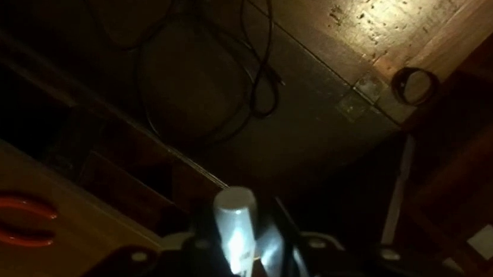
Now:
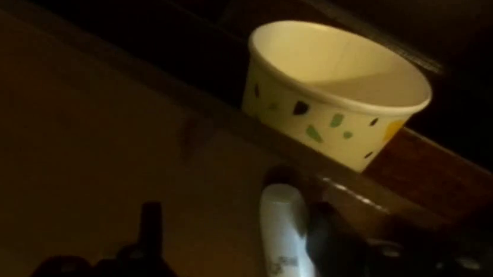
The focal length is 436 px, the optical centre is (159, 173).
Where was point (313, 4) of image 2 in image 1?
[209, 179]
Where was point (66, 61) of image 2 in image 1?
[135, 241]
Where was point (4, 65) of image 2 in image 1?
[105, 240]
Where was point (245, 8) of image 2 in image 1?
[175, 180]
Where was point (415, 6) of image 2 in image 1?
[259, 185]
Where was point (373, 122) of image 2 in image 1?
hidden
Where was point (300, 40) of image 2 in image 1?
hidden
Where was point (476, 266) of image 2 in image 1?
on the gripper
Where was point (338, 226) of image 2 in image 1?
on the gripper
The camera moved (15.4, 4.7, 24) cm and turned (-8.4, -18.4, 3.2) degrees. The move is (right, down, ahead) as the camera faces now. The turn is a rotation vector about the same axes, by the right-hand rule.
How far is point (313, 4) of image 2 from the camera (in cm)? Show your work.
In image 1: (209, 179)
Lens distortion: small
With the camera's turn undone = (209, 179) rotated by (8.4, 18.4, -3.2) degrees = (362, 104)
Disparity in y = 104 - 4 = 100 px
Pixels from centre = 104 - 173 = -69 px
Depth = (focal length · move down - pixels from centre · move ahead) / disparity = (436 · 4.7 - (-69) · 24) / 100 = (2049.2 - (-1656)) / 100 = 3705.2 / 100 = 37.1 cm
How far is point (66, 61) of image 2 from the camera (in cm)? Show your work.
In image 1: (135, 241)
Lens distortion: small
With the camera's turn undone = (135, 241) rotated by (8.4, 18.4, -3.2) degrees = (280, 175)
Disparity in x = 280 - 66 = 214 px
Pixels from centre = 280 - 159 = 121 px
Depth = (focal length · move right - pixels from centre · move ahead) / disparity = (436 · 15.4 - 121 · 24) / 214 = (6714.4 - 2904) / 214 = 3810.4 / 214 = 17.8 cm
